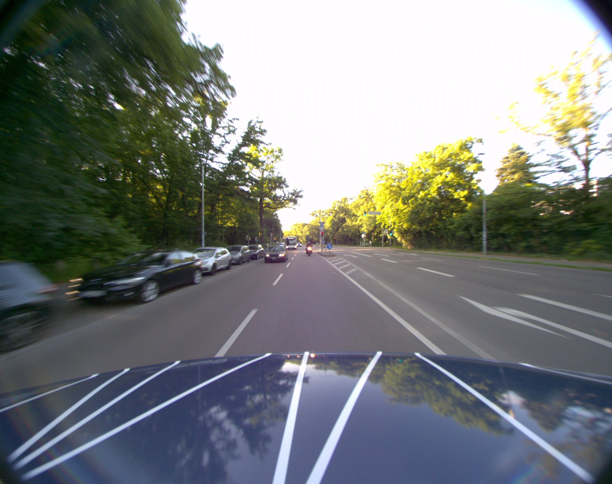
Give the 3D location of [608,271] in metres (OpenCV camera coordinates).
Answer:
(11.98, 1.08, 8.55)

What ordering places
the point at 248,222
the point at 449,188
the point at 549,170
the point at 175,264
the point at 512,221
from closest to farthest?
1. the point at 175,264
2. the point at 549,170
3. the point at 512,221
4. the point at 449,188
5. the point at 248,222

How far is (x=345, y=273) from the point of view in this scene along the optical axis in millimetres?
10823

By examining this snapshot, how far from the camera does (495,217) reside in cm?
1717

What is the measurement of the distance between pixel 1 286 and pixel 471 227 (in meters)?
27.0

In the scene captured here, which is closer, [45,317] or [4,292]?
[4,292]

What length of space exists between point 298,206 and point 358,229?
102ft

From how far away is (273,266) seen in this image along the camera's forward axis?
50.4 ft

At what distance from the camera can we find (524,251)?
618 inches

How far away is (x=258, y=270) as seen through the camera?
1366 centimetres

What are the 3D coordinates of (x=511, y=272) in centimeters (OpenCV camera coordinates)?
(881, 121, 927)

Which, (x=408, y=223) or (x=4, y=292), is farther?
(x=408, y=223)

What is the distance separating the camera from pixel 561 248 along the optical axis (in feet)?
48.1

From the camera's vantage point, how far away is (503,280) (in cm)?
762

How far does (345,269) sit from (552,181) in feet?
61.8

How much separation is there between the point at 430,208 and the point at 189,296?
84.4ft

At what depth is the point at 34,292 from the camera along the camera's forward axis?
3.74 m

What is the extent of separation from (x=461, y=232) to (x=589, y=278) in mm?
14973

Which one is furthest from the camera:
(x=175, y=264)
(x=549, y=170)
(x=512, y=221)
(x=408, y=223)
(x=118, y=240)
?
(x=408, y=223)

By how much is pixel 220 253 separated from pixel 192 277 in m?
4.11

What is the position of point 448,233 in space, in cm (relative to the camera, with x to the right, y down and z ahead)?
(1597, -123, 2433)

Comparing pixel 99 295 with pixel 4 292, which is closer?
pixel 4 292

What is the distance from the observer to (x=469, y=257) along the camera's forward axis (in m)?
16.1
